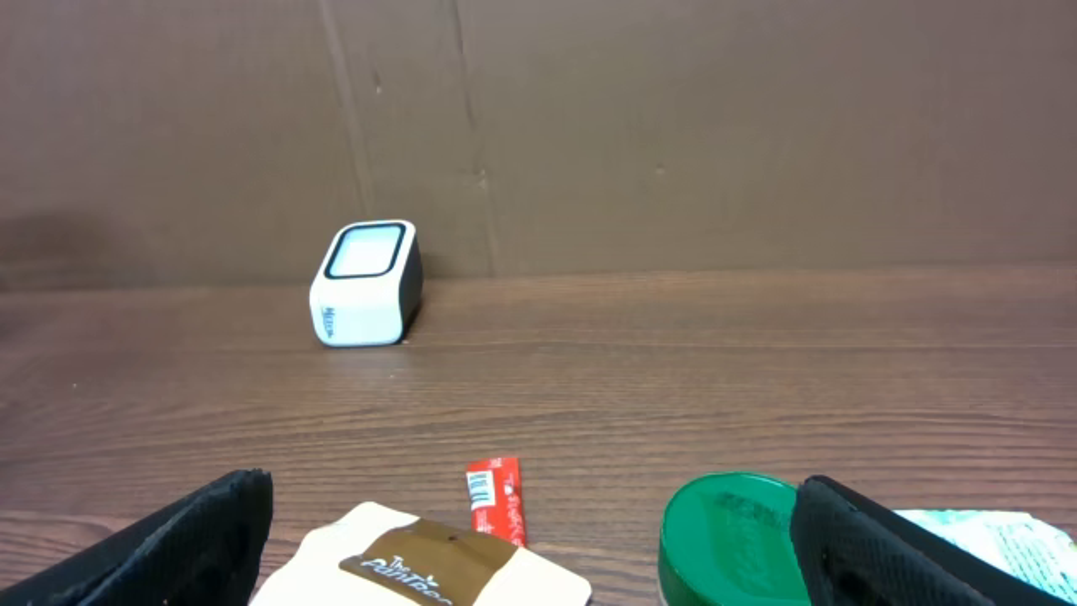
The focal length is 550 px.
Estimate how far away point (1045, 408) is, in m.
0.35
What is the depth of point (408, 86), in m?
0.58
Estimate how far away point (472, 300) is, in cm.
60.1
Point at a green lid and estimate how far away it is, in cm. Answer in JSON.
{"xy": [727, 558], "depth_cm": 18.9}
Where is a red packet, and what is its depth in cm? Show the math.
Pixel: (495, 485)
Edge pixels: (472, 505), (520, 501)
Span in the image = sqrt((520 - 472)^2 + (505 - 501)^2) = 48 px
True span: about 2.9 cm
Distance from the camera = focal length * true span / span in the image = 550 * 2.9 / 48 = 33.2 cm
